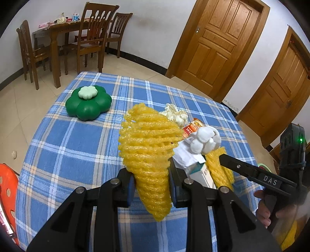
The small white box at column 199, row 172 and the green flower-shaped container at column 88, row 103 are 0.209 m apart.
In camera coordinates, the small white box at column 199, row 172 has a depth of 0.133 m.
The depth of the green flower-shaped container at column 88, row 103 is 0.188 m.
